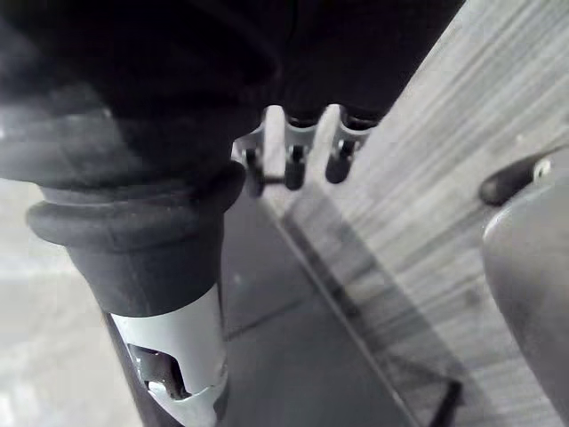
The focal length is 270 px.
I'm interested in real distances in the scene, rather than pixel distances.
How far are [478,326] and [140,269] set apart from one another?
0.681 metres

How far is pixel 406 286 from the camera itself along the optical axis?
0.635 metres

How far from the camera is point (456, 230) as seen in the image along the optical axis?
21.36 inches

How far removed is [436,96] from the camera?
52.4 centimetres

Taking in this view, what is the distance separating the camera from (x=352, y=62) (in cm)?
7.2

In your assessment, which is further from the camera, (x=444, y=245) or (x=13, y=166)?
(x=444, y=245)

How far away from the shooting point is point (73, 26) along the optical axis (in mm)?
36

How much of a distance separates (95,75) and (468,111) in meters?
0.621

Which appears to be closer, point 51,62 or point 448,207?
point 51,62

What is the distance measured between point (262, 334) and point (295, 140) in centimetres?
33.4

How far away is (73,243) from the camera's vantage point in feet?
0.171

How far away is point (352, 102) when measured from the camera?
0.092m

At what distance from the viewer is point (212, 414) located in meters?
0.107

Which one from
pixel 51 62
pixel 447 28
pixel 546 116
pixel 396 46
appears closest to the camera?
pixel 51 62

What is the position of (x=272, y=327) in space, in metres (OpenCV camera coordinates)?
(-0.010, 0.162, 0.411)

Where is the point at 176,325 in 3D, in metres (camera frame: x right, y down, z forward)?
(-0.028, 0.028, 0.072)

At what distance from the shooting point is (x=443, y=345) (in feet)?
1.954

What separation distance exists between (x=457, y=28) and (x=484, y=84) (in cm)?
11.7

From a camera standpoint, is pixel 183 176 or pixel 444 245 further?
pixel 444 245

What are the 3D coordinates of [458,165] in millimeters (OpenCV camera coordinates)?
(351, -113, 521)

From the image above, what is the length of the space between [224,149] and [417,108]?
2.031 feet

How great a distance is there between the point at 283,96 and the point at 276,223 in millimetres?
498

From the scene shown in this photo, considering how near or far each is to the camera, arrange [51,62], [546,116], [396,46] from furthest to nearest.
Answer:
1. [546,116]
2. [396,46]
3. [51,62]
